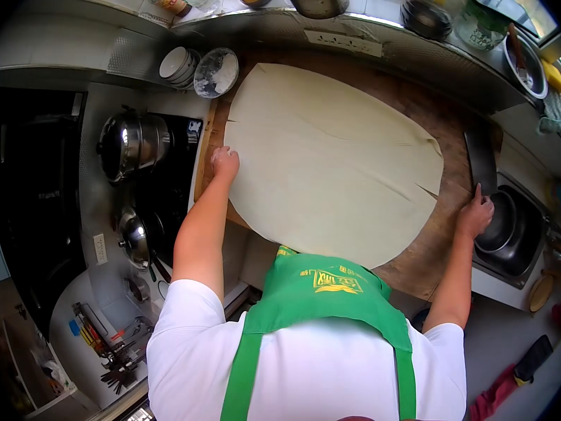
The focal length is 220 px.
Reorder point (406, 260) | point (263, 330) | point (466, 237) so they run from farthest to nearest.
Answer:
1. point (406, 260)
2. point (466, 237)
3. point (263, 330)

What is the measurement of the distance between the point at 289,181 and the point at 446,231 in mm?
501

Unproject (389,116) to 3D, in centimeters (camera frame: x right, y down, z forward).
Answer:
(28.3, -24.3, 47.2)

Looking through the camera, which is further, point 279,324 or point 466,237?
point 466,237

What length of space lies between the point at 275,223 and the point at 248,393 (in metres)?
0.55

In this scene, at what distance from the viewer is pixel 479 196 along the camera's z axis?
1.299ft

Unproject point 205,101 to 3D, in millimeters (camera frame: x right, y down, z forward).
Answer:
(-313, -452, 779)

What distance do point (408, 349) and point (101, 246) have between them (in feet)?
4.62

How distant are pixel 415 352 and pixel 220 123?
80.0 centimetres

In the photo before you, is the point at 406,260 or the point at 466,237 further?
the point at 406,260

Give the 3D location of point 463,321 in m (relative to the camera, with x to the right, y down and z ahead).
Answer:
(0.374, 0.229, 0.276)

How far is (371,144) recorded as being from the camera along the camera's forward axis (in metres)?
0.51

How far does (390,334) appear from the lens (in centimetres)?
22.6

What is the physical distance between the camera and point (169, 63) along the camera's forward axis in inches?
23.44

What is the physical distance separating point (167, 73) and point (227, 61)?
9.26 inches

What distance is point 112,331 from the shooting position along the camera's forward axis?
79.2cm

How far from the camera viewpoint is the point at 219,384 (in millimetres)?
158

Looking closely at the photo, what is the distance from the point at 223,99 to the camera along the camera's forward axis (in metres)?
0.67

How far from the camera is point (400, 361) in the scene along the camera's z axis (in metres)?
0.19

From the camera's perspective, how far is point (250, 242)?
1.75m

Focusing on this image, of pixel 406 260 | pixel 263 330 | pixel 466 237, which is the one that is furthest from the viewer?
pixel 406 260

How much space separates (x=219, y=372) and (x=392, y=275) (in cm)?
58.2
